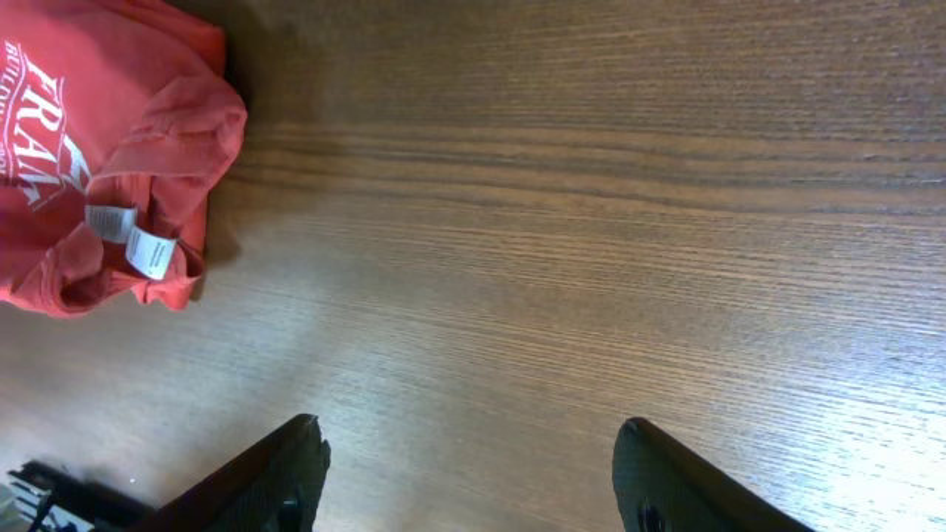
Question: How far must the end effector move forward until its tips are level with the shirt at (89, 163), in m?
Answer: Something like 0.210 metres.

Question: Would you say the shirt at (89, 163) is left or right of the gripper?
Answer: Left for the shirt at (89, 163).

